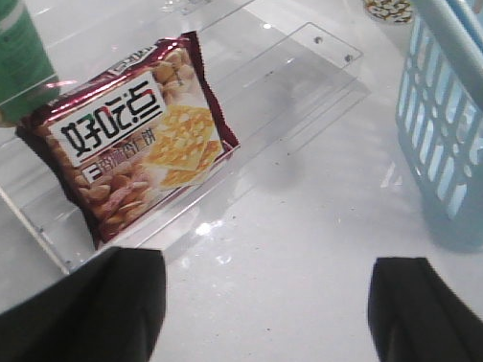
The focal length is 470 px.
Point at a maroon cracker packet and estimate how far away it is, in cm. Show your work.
Location: (137, 145)
Endpoints: (61, 183), (210, 87)
Size in pixels = sqrt((210 - 61)^2 + (183 - 87)^2) = 177 px
Real size: about 13.7 cm
Distance from the camera = focal length * real size / size in pixels = 470 * 13.7 / 177 = 36.4 cm
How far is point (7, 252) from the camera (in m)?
0.40
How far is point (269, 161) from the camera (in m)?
0.45
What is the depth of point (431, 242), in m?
0.39
